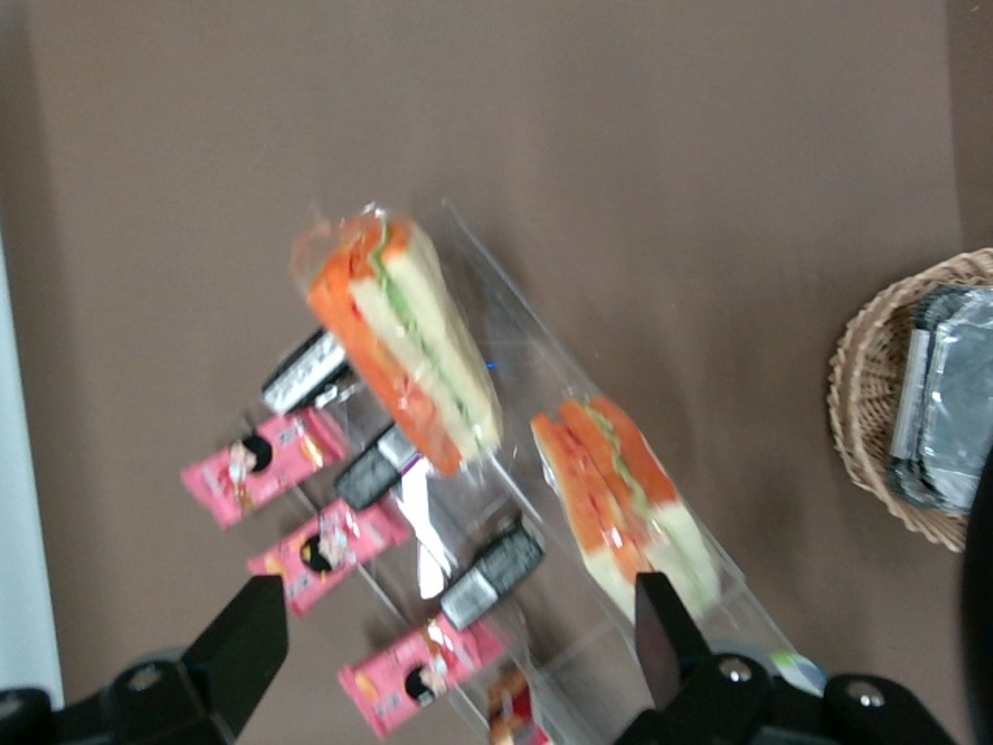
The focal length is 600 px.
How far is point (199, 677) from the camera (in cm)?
10.5
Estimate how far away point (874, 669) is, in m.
0.50
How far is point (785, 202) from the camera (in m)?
0.48
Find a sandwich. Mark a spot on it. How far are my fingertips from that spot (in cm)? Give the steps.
Where the fingertips would meet: at (465, 578), depth: about 15.5 cm
Sandwich: at (370, 278), depth: about 24.5 cm
Ahead = object depth - fingertip depth = 24.5 - 15.5 = 9.0 cm
Right of the fingertips: about -4.5 cm
Down from the fingertips: about -9.2 cm
Distance = sqrt(ahead^2 + right^2 + down^2) = sqrt(9.0^2 + (-4.5)^2 + (-9.2)^2) = 13.6 cm
